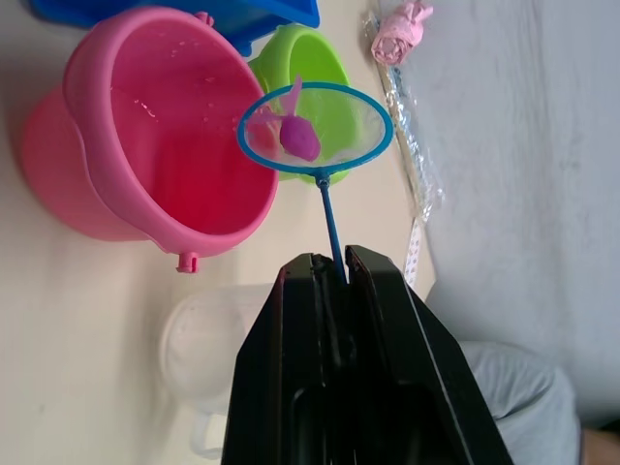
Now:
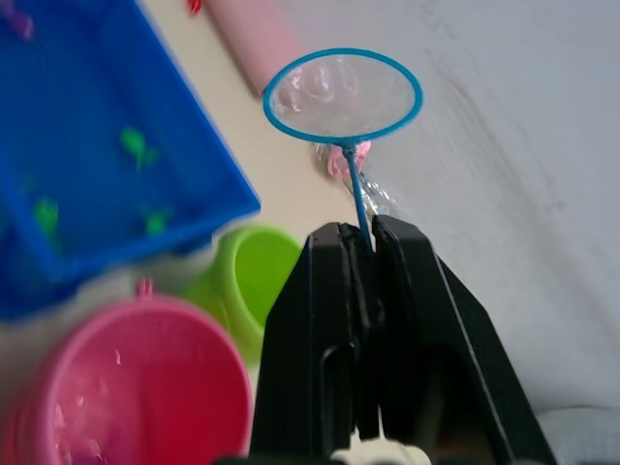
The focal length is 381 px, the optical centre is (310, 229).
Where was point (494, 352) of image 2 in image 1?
on the gripper
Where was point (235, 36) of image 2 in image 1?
out of view
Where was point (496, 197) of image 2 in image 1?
[604, 141]
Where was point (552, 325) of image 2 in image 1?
out of view
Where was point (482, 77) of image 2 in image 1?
out of view
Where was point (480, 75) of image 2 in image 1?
out of view
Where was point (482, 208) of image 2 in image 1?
[584, 153]
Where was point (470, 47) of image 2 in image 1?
out of view
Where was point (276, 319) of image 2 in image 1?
on the gripper
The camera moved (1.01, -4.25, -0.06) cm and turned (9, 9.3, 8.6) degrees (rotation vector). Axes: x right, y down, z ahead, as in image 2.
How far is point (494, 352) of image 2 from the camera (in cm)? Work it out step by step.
Same point in image 1: it moves with the camera, so can't triangulate
Depth by eye ≈ 6.1 cm
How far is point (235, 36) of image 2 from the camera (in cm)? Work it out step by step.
Same point in image 1: out of view, so can't triangulate
Depth by eye ≈ 58.6 cm
